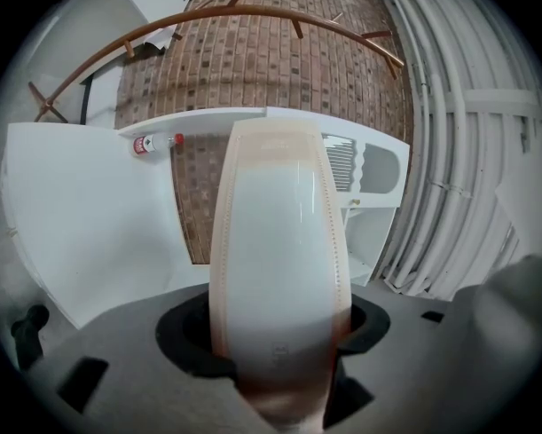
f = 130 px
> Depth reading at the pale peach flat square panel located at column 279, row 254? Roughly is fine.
7 centimetres.
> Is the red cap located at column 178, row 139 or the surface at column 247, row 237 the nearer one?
The surface at column 247, row 237.
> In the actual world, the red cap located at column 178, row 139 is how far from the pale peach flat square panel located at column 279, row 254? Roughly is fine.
51 centimetres.
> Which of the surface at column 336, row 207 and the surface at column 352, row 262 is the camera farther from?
The surface at column 352, row 262.
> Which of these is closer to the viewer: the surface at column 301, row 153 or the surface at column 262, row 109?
The surface at column 301, row 153.
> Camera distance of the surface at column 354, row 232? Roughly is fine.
80 centimetres.
